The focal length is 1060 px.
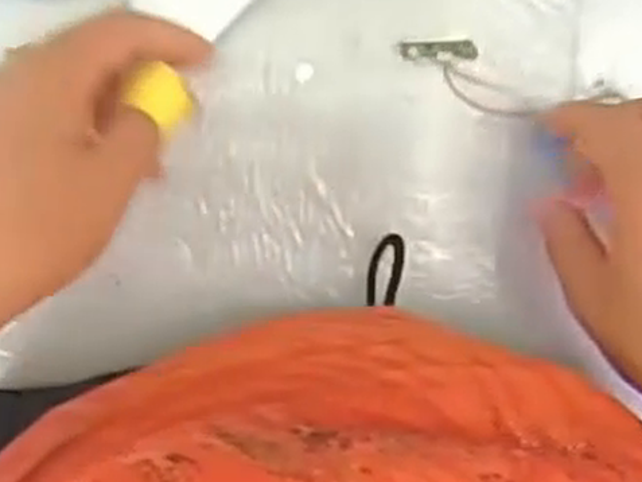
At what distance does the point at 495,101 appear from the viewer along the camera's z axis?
475 millimetres

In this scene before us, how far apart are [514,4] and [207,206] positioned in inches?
6.19

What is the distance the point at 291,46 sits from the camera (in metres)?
0.462

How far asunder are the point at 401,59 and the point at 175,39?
125 millimetres

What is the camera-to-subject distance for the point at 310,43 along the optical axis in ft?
1.517

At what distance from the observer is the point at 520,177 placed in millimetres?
479

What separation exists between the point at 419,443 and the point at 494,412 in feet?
0.195

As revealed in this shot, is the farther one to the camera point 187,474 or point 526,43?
point 526,43

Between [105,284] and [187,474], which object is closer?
[187,474]

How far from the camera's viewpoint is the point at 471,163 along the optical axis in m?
0.477

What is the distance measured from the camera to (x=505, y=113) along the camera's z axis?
18.75 inches

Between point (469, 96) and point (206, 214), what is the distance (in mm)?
125

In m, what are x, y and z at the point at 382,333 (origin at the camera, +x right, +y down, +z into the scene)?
(0.022, 0.033, 0.392)

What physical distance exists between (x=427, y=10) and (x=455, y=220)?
92 millimetres

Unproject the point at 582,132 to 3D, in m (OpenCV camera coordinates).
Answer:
(0.102, -0.043, 0.441)

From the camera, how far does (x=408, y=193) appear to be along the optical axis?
47.4 cm

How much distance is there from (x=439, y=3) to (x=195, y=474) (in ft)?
0.976

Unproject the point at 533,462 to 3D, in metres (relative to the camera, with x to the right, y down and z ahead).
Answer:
(0.047, 0.050, 0.248)

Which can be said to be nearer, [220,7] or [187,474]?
[187,474]

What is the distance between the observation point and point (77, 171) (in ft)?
1.129

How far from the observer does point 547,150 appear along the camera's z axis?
0.478m
